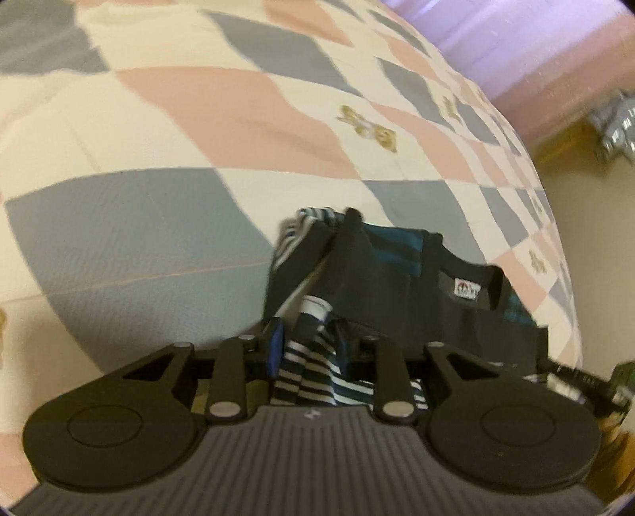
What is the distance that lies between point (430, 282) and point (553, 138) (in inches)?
77.08

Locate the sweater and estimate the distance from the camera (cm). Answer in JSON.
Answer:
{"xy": [397, 286], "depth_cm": 21.7}

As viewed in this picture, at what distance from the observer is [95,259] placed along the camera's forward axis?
0.117 metres

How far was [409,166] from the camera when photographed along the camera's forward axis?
305 mm

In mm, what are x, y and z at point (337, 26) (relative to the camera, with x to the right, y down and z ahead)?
(36, -347, 353)

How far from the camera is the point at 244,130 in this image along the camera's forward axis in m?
0.198

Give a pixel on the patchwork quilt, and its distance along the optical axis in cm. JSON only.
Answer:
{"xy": [159, 159], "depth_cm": 15.2}

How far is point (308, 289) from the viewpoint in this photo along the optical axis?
6.27 inches

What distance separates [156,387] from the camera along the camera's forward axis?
6.4cm

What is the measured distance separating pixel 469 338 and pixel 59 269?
304 mm

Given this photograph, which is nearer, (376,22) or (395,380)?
(395,380)

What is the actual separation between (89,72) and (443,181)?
0.391 metres

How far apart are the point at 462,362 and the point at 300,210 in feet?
0.434

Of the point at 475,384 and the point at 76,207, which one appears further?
the point at 76,207

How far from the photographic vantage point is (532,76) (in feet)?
3.455

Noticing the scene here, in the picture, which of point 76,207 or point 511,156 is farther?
point 511,156

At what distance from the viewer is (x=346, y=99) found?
28.7cm

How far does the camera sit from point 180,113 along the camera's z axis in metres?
0.173

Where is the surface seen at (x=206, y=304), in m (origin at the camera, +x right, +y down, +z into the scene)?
(-0.055, 0.025, 0.144)
